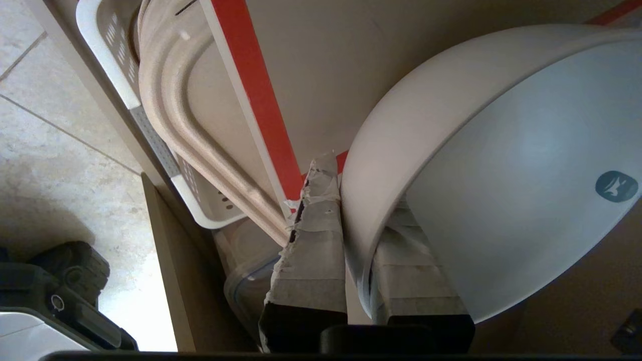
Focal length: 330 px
Measure how much further back the point at <594, 263> is relative to the dish located at <481, 165>. [mm] 163
Measure how much further back the point at <466, 215> is relative to the point at <415, 271>. [mm] 102
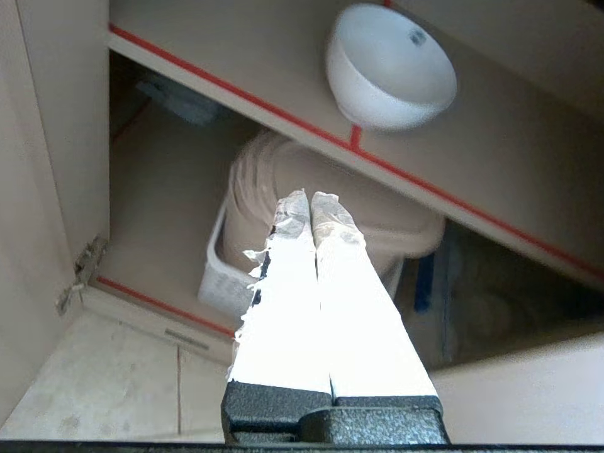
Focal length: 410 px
Measure how much further back the dish located at <390, 67> is relative to the point at <38, 137>. [mm] 121
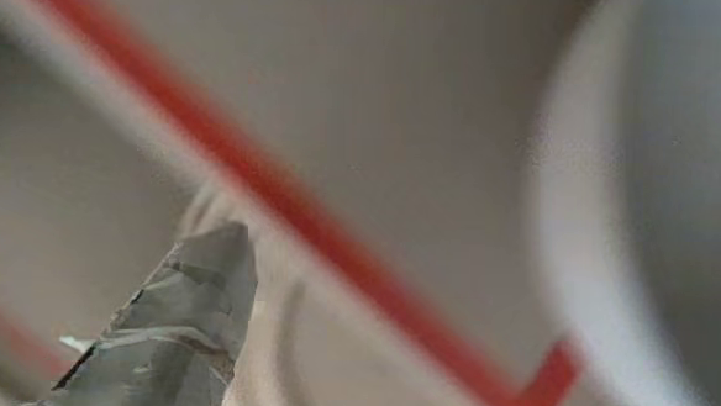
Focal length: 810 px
Measure how much further back the point at <43, 85> is relative to the point at <70, 31>. [mm] 405
